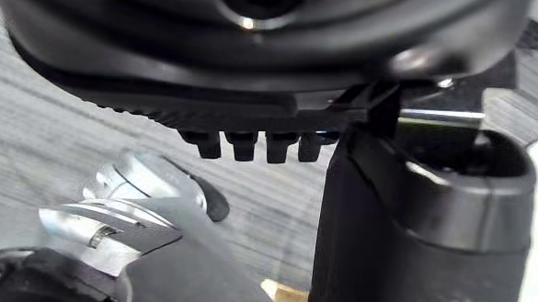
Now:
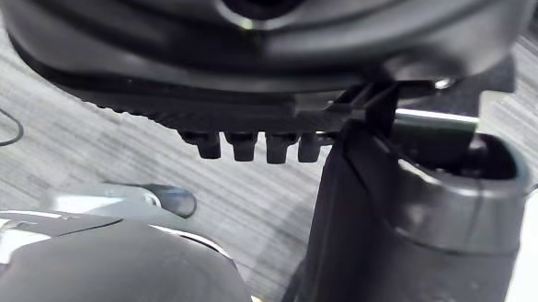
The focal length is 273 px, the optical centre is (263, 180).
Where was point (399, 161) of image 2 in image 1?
on the gripper
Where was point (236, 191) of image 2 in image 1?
[257, 190]
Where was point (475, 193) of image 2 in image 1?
moved
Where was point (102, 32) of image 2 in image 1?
on the gripper
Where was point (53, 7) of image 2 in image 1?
on the gripper
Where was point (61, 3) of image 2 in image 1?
on the gripper
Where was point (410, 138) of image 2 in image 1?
on the gripper
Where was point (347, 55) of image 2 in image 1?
on the gripper
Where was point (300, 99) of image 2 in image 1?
on the gripper
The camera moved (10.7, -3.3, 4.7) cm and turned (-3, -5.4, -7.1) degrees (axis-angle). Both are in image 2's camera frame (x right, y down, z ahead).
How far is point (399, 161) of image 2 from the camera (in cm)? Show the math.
Same point in image 1: it moves with the camera, so can't triangulate
Depth ≈ 4.3 cm
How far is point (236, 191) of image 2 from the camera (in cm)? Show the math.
Same point in image 1: (257, 190)
Lens distortion: small
Corrected for the turn = (257, 190) rotated by (3, 5.4, 7.1) degrees = (282, 177)
Shift in x = 282 - 236 = 46 px
Pixels from centre = 282 - 263 = 19 px
Depth = (focal length × move right - pixels from centre × move ahead) / shift = (273 × 10.7 - 19 × 4.7) / 46 = (2921.1 - 89.3) / 46 = 2831.8 / 46 = 61.6 cm
